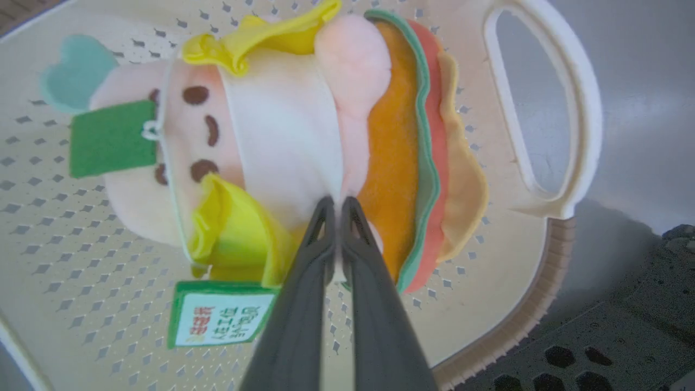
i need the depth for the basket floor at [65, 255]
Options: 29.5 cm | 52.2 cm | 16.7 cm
16.7 cm
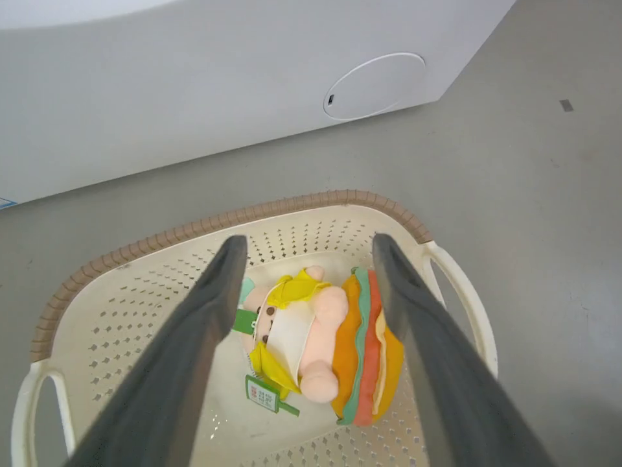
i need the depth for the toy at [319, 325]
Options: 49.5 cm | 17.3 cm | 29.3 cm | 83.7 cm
29.3 cm
